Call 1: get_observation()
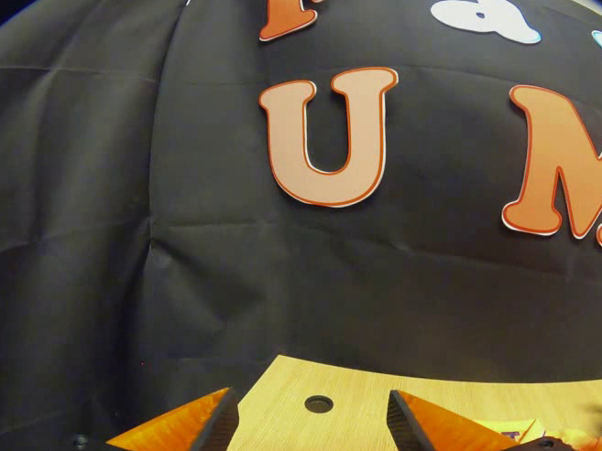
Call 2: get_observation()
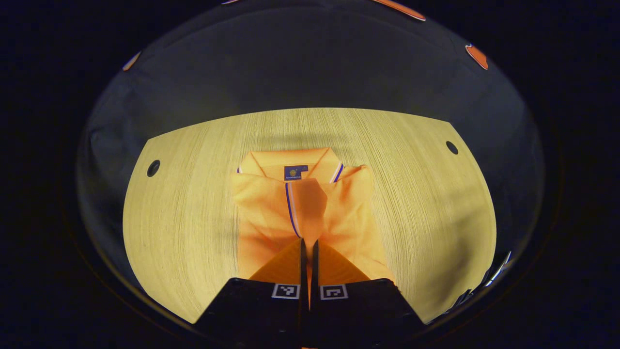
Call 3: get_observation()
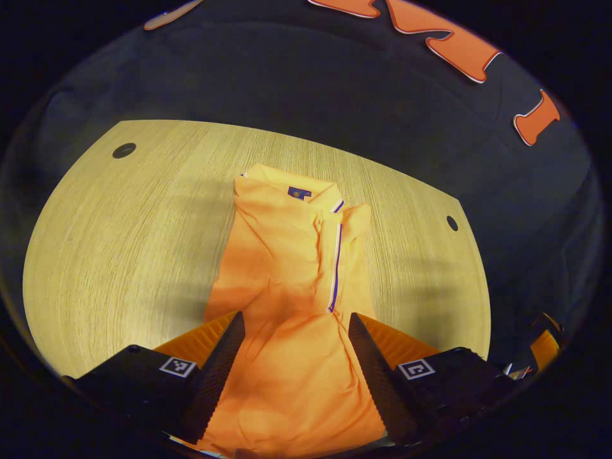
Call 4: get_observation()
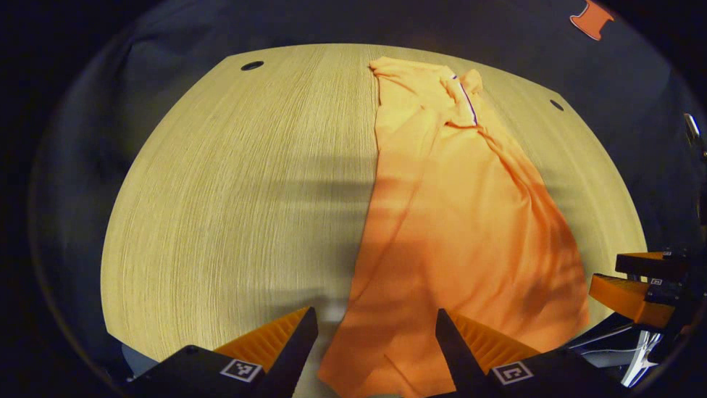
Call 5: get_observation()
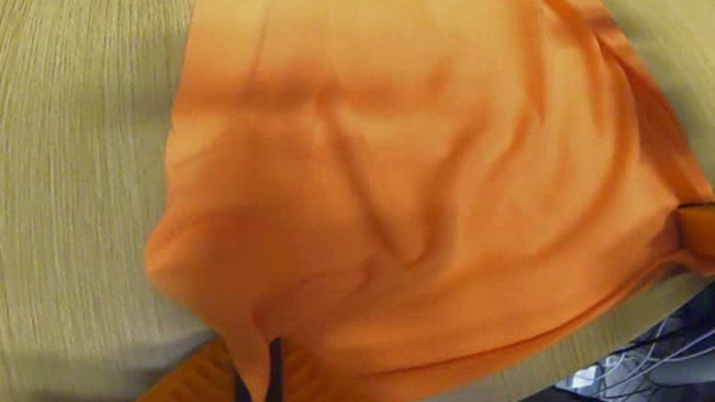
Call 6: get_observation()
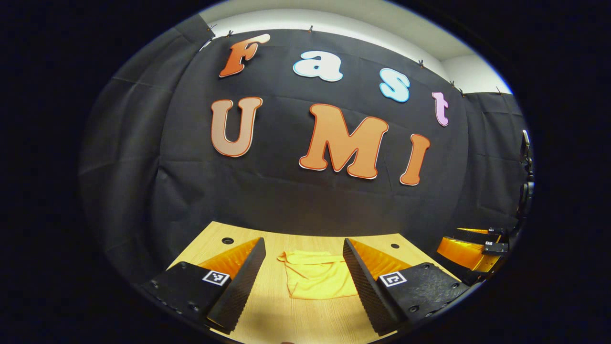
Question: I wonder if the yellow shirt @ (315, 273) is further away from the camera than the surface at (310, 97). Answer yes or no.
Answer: No

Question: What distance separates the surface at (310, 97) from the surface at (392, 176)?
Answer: About 54.0 cm

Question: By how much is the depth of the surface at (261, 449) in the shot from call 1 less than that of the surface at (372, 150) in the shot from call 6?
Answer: 26.5 cm

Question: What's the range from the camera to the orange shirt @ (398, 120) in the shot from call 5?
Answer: About 18.2 cm

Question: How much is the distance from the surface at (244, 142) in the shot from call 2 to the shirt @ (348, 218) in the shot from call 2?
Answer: About 26.4 cm

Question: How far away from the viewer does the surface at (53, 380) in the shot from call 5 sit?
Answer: About 12.0 cm

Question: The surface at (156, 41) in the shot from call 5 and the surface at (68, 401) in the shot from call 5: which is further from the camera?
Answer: The surface at (156, 41) in the shot from call 5

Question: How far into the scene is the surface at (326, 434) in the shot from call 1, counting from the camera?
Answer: About 36.5 cm

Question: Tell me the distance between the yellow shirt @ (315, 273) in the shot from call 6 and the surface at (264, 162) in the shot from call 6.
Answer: About 53.6 cm

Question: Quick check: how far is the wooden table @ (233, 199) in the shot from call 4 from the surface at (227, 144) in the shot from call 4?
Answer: About 9.8 cm

